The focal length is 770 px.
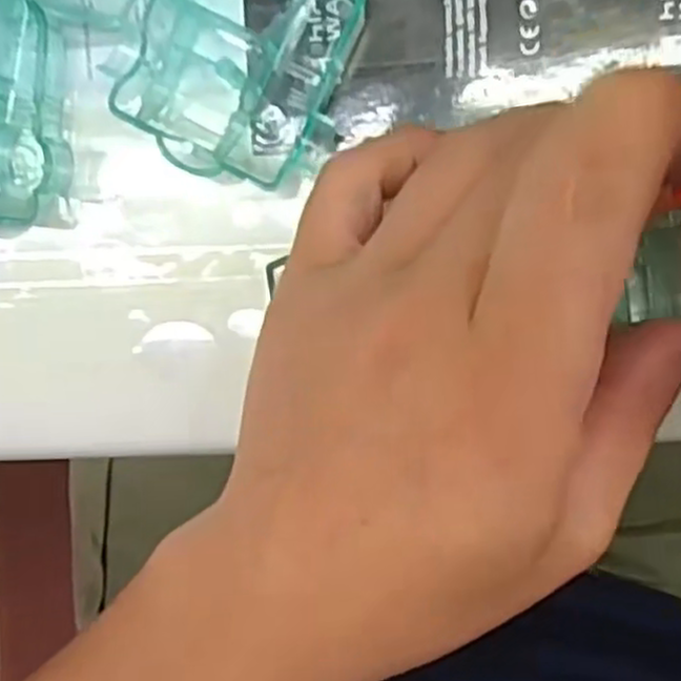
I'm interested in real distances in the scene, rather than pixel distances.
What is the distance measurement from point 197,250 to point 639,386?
0.400 feet

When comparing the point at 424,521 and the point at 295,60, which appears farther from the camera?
the point at 295,60

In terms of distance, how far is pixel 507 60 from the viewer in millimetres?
205

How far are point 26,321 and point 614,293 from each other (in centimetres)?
16.3

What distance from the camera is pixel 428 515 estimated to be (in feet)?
0.474

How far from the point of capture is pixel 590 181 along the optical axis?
0.130 m

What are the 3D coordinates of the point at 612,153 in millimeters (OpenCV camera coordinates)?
(46, -31, 130)

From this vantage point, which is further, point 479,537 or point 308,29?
point 308,29

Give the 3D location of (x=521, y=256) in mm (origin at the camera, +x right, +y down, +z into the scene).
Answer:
(32, -15, 136)

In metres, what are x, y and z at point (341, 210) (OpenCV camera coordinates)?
(0.000, -0.031, 0.182)

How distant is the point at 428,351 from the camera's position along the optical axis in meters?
0.144

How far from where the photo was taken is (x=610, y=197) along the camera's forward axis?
0.130 metres

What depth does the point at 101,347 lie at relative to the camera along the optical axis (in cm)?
22.3

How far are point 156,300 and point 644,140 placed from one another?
0.454 feet

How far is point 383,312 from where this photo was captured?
6.01 inches

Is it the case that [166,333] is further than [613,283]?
Yes

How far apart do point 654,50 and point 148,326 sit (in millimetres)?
155

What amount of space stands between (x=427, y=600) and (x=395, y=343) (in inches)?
2.05

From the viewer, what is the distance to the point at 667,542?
1.036ft

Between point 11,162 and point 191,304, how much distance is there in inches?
2.30

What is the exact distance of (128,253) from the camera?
8.64 inches
